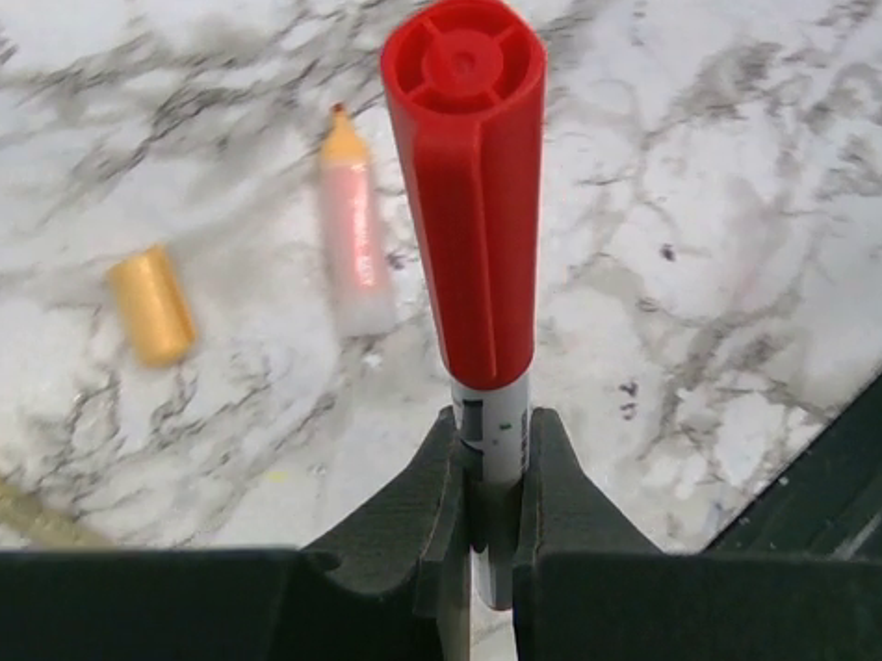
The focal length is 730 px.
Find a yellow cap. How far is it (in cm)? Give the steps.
Location: (149, 305)
Endpoints: (133, 257), (172, 362)
Size in pixels = sqrt((172 - 133)^2 + (362 - 257)^2) = 112 px
Actual size ≈ 4.1 cm
Depth = focal length * actual size / size in pixels = 730 * 4.1 / 112 = 26.7 cm
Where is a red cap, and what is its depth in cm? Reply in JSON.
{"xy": [468, 184], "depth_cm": 5.6}
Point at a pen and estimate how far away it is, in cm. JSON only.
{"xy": [492, 413], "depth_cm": 9.2}
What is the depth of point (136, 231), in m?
0.29
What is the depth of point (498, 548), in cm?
7.9
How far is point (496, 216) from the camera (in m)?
0.06
